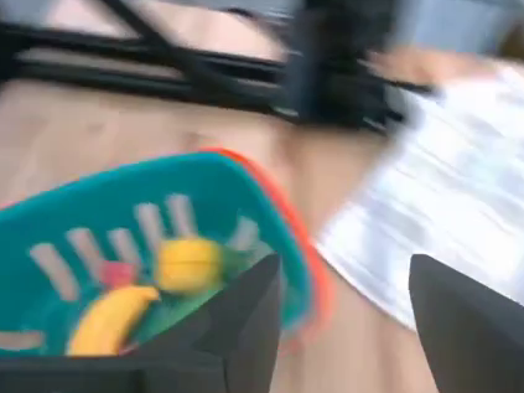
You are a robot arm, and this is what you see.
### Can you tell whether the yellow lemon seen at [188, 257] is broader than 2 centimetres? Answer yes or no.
Yes

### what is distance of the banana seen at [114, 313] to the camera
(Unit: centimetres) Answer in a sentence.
The banana seen at [114, 313] has a depth from the camera of 29.9 centimetres.

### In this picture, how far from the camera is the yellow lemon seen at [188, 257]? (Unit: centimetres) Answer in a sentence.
Measured from the camera, the yellow lemon seen at [188, 257] is 32.8 centimetres away.

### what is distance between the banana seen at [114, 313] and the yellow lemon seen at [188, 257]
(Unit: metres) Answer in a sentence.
distance from the banana seen at [114, 313] to the yellow lemon seen at [188, 257] is roughly 0.067 metres

